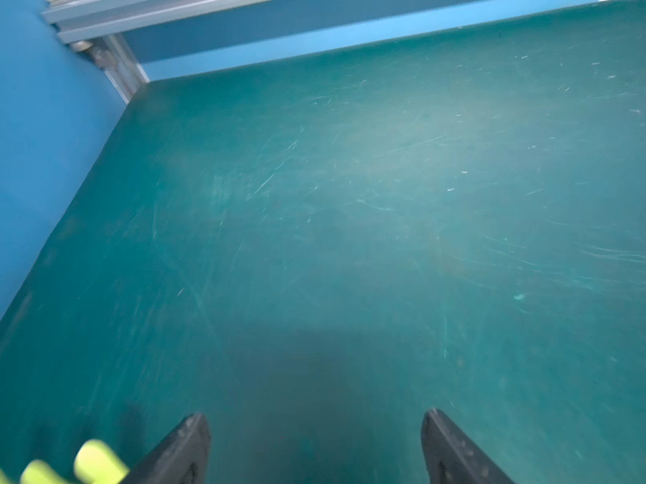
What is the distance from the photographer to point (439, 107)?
0.831 ft

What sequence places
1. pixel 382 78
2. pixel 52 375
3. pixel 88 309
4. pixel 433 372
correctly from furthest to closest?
pixel 382 78
pixel 88 309
pixel 52 375
pixel 433 372

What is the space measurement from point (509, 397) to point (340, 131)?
22.4cm

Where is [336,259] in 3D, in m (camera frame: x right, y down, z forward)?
(0.009, 0.012, 0.192)

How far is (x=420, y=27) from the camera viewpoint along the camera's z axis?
333 mm

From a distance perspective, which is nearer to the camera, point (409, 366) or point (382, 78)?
point (409, 366)

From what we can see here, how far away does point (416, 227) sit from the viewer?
0.195m

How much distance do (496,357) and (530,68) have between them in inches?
10.13

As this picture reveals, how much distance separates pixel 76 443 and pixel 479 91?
0.398 meters

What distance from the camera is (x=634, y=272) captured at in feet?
0.521

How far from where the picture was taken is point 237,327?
179 mm

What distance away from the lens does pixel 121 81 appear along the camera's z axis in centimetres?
38.1

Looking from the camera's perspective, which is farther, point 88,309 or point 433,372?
point 88,309

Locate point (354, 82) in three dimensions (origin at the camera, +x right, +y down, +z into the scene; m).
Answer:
(0.033, -0.158, 0.295)

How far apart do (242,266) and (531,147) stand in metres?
0.237

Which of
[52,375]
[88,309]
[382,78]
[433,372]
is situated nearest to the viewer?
[433,372]

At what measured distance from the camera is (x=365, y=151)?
241 millimetres

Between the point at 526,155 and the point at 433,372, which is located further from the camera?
the point at 526,155

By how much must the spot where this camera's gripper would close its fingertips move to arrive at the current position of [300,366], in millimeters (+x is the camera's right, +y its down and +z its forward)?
(-12, 17, 67)

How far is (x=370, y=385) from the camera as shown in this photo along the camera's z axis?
150mm

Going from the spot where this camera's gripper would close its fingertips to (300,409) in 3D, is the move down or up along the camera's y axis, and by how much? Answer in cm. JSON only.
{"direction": "down", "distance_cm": 3.4}

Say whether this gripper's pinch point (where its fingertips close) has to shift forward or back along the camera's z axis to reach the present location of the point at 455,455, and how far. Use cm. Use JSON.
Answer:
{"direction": "back", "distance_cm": 2.5}

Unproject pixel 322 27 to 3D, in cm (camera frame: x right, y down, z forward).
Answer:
(-0.1, -25.2, 35.0)

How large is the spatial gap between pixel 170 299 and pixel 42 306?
4.80 inches

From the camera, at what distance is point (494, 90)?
25.3 cm

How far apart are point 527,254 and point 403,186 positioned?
3.61 inches

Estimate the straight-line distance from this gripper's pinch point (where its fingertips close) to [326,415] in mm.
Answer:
63
